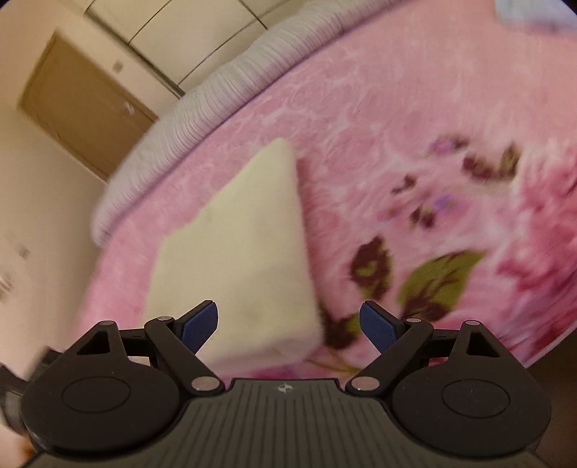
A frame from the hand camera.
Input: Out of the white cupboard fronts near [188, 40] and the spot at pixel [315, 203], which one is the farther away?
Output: white cupboard fronts near [188, 40]
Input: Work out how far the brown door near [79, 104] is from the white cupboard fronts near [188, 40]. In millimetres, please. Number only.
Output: 1113
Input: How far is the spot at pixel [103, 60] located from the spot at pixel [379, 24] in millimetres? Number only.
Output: 2109
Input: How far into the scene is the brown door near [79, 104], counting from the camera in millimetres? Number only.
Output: 1582
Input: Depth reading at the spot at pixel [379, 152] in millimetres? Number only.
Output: 307
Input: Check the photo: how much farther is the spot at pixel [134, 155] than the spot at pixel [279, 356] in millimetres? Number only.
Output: 873
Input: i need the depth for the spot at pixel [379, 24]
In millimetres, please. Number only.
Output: 609
